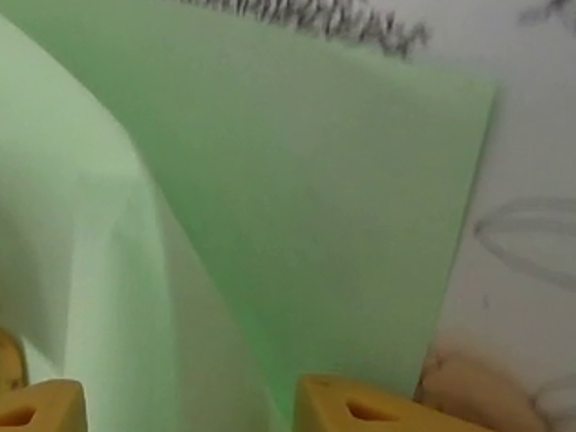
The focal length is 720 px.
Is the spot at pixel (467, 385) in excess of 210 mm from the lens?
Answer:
No
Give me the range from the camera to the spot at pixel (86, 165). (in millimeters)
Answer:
~114 mm
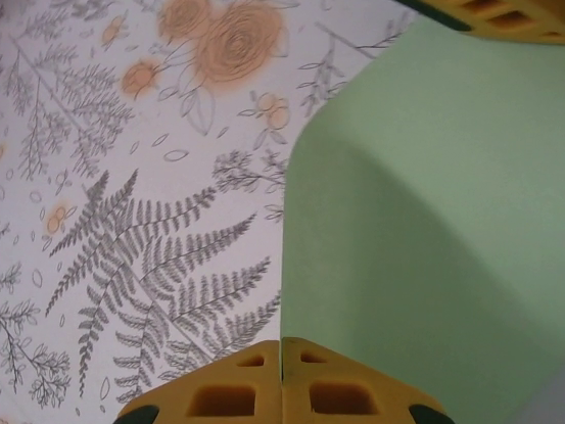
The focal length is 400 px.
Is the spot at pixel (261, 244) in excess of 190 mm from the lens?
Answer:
No
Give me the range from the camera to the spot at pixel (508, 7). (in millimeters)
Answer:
~106 mm
